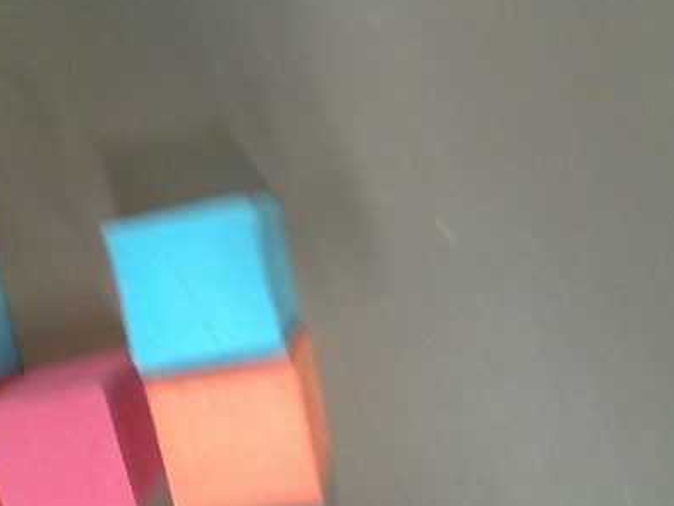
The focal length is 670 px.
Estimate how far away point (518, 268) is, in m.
0.301
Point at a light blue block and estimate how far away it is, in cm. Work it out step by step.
Position in the image: (203, 271)
Edge pixels: (188, 206), (223, 363)
Size in the image = √((223 − 188)² + (363 − 206)²) = 161 px
Real size ≈ 6.2 cm
Distance from the camera = focal length × real size ÷ size in the image = 670 × 6.2 ÷ 161 = 25.8 cm
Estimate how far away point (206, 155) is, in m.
0.307
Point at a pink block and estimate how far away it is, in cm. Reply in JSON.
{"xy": [66, 431], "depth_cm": 27.1}
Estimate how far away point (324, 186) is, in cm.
30.4
